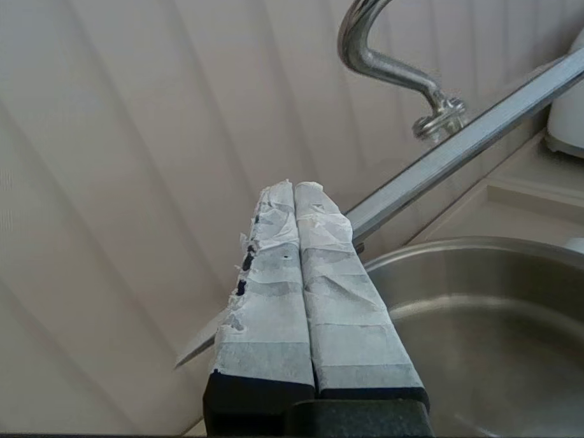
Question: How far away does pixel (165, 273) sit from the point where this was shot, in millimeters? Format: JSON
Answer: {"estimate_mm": 389}

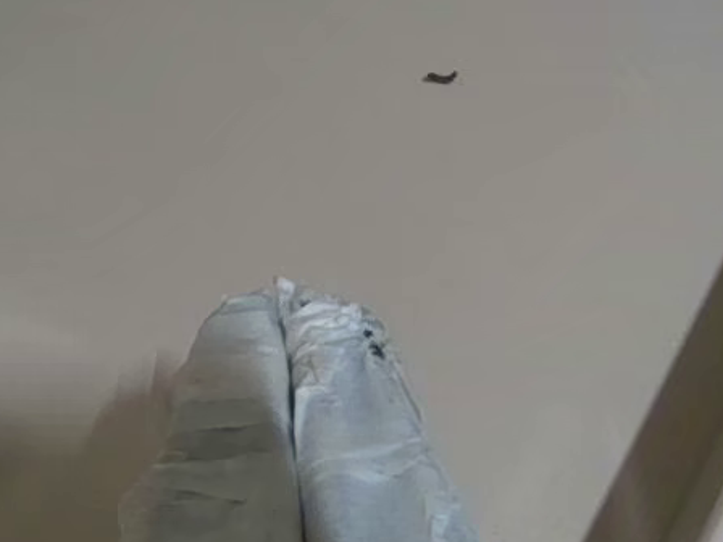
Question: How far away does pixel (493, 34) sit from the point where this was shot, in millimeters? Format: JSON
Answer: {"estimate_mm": 220}

